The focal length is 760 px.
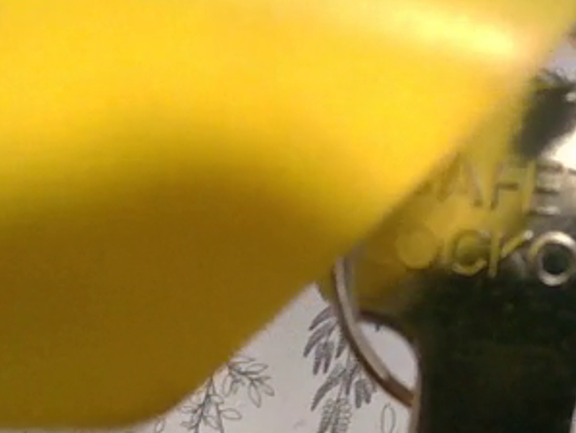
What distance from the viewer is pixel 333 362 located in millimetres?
257

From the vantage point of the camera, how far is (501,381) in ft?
0.190

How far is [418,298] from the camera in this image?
5.8cm

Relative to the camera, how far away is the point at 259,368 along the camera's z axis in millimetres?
260

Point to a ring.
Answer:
(358, 346)

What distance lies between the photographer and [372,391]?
0.252m

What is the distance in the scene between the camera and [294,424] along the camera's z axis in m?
0.251

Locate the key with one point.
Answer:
[553, 259]

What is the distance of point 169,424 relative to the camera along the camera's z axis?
25.7 centimetres

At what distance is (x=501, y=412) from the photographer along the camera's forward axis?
0.188 feet
